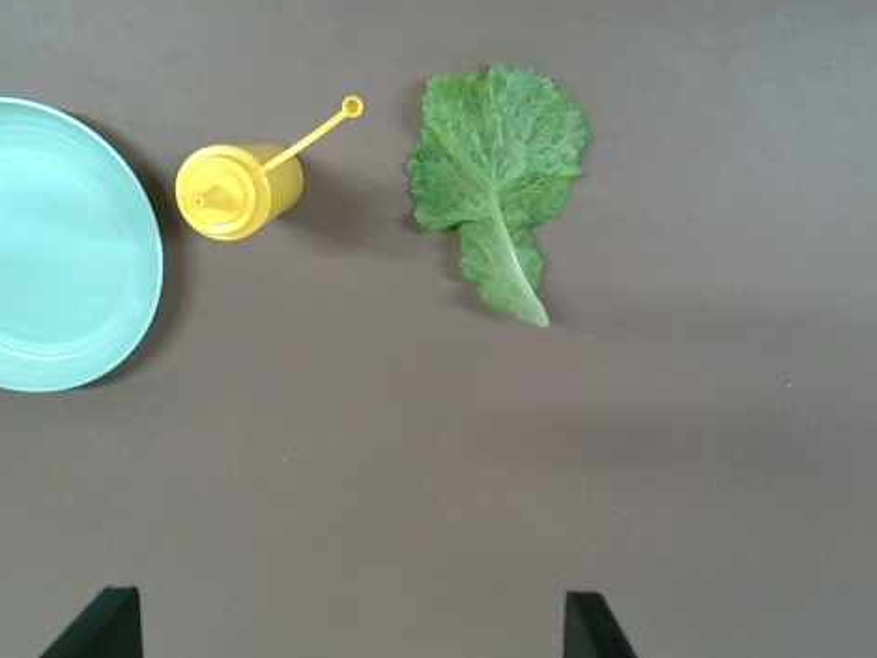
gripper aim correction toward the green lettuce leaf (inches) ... 3 to the right / 6 up
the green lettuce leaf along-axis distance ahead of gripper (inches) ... 13
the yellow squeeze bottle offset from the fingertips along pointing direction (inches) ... 8
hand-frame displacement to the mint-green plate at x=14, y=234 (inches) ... 10 to the left / 4 up / 14 forward
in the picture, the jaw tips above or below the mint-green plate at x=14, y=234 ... below
